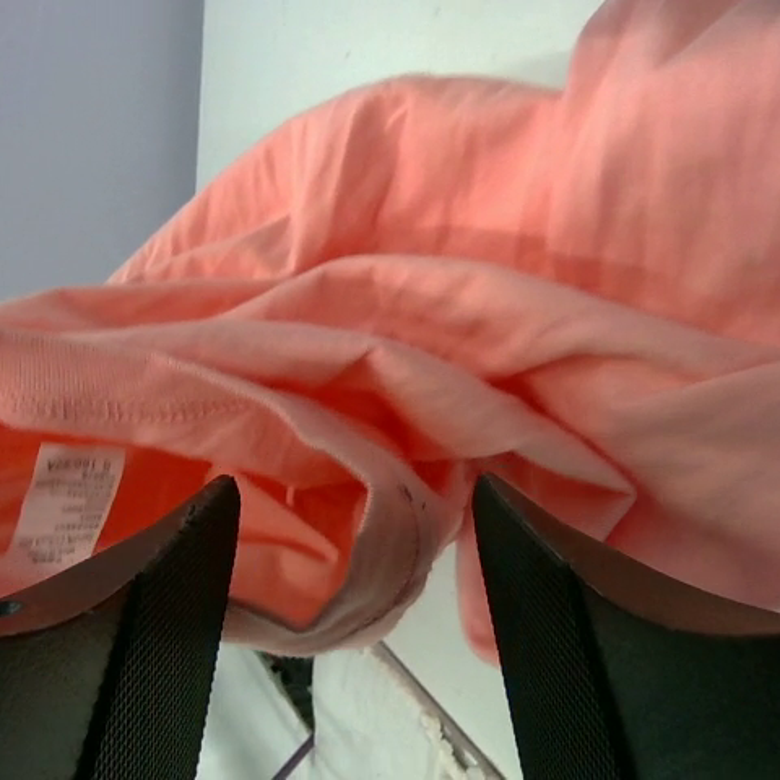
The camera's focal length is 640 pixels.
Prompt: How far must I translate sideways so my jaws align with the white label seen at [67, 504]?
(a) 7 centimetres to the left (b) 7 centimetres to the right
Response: a

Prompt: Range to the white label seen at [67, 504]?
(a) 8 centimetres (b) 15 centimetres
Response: b

